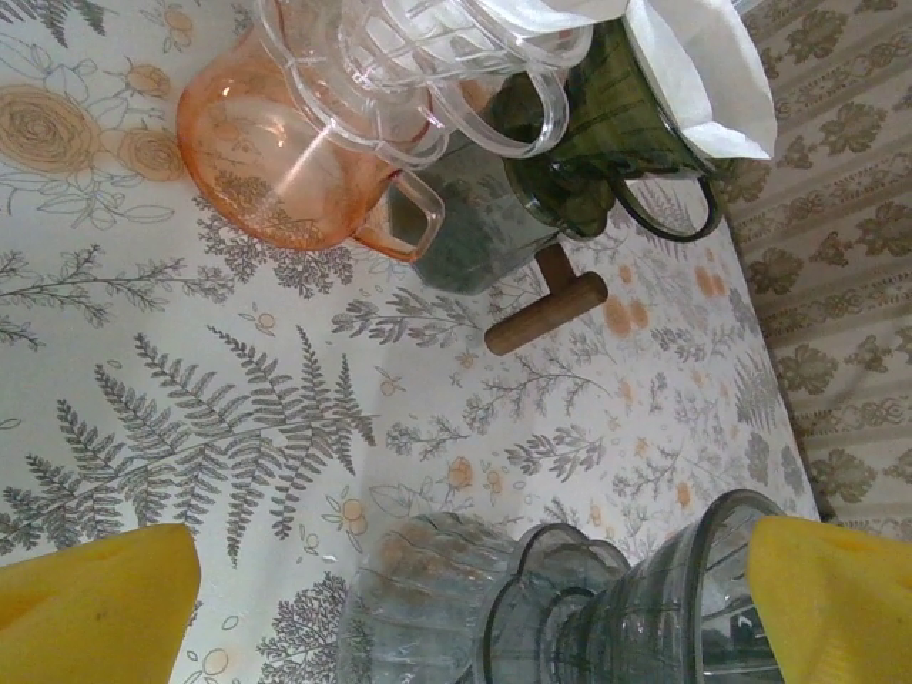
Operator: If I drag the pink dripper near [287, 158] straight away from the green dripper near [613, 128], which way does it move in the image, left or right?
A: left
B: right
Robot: A
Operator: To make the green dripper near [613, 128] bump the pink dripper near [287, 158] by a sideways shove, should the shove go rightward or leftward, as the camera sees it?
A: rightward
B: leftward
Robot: B
